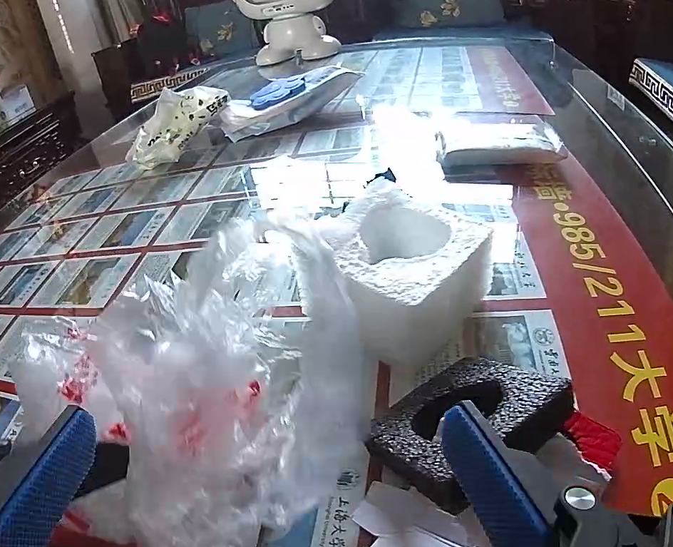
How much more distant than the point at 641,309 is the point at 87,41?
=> I'd say 1.692 m.
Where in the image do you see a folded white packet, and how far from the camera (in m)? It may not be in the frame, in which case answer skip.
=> 495,145, 0.374 m
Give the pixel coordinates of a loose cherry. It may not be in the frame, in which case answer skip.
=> skip
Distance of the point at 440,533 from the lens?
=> Its depth is about 0.140 m.
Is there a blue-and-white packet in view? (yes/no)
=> Yes.
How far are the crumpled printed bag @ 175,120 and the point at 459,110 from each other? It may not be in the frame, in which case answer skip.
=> Approximately 0.364 m.
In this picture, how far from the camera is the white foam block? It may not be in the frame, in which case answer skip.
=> Approximately 0.202 m.
